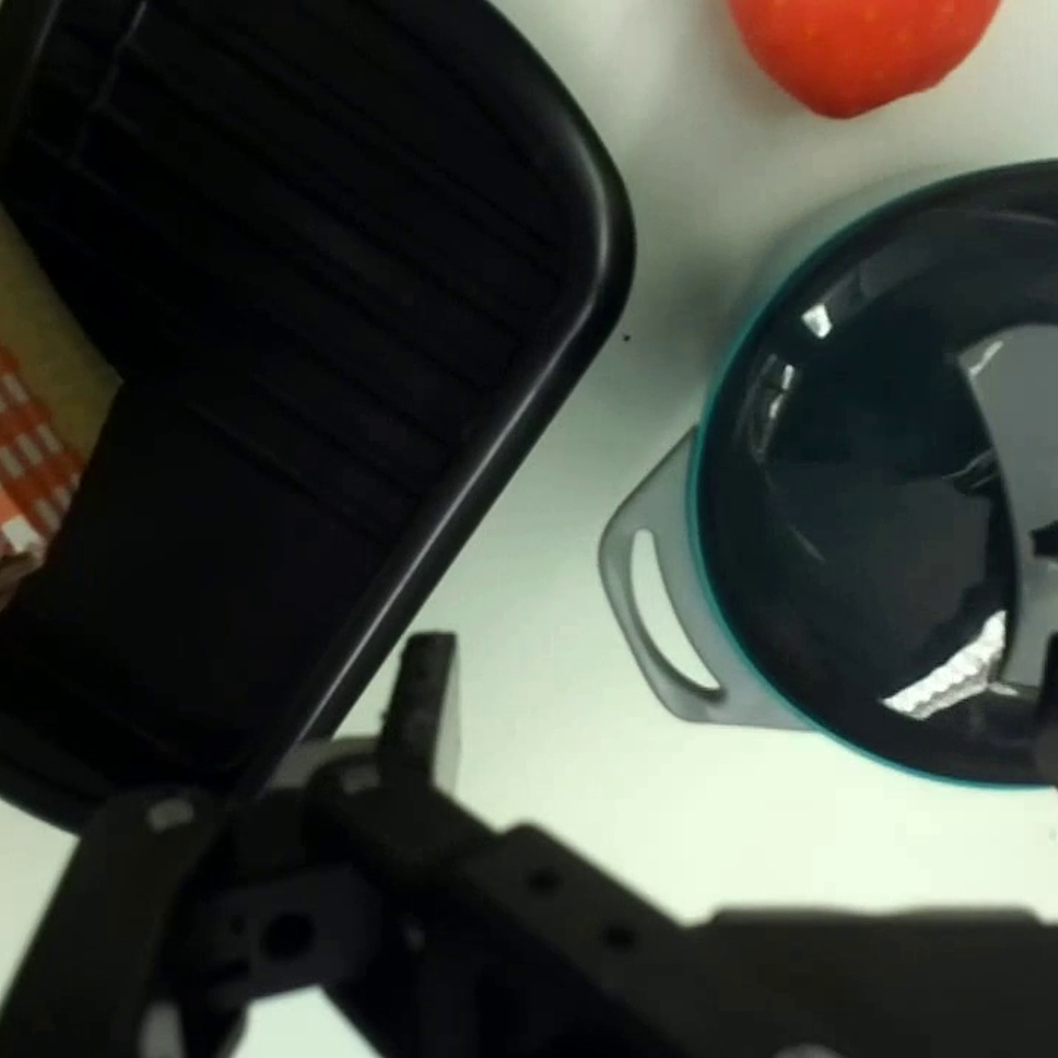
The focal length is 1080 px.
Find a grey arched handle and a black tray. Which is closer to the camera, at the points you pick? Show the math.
Grey arched handle: at (742, 703), depth ≈ 20.9 cm
Black tray: at (304, 178), depth ≈ 26.9 cm
Comparison: 20.9 < 26.9
Answer: grey arched handle
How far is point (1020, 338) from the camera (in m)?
0.17
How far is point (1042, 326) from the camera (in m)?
0.17
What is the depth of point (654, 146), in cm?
25.4
